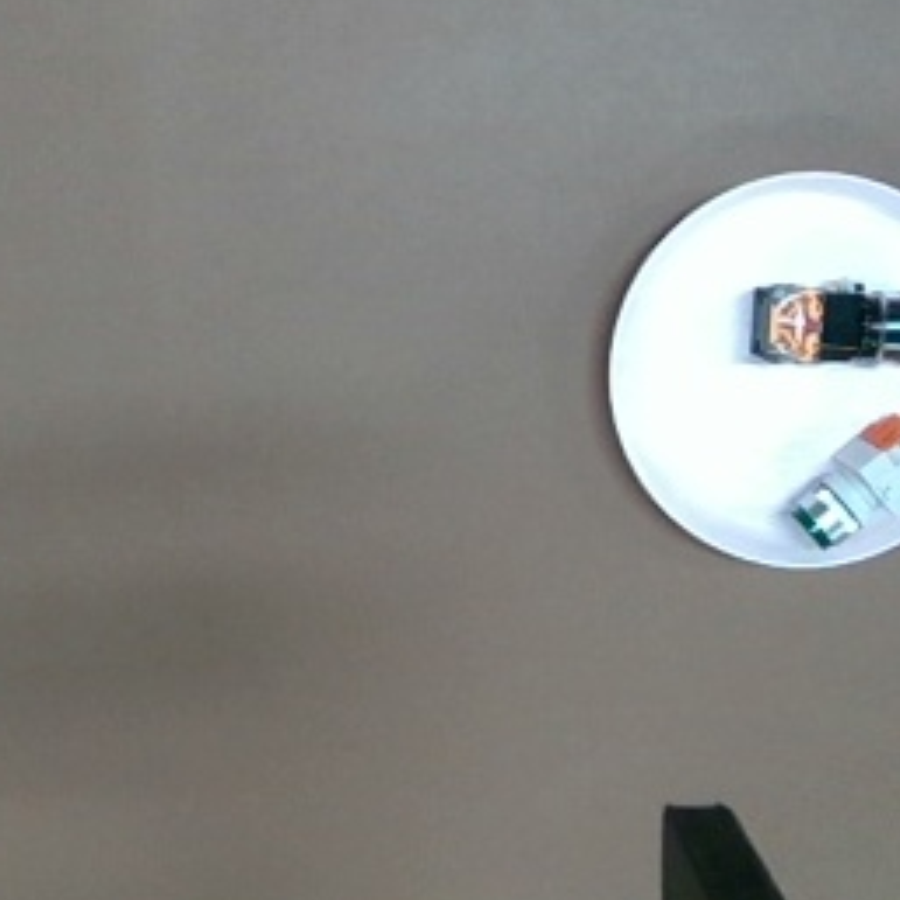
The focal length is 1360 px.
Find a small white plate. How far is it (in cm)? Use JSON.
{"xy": [730, 432], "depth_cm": 64.3}
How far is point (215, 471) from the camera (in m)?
0.652
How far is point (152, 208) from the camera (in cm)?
64.1
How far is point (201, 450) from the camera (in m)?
0.651
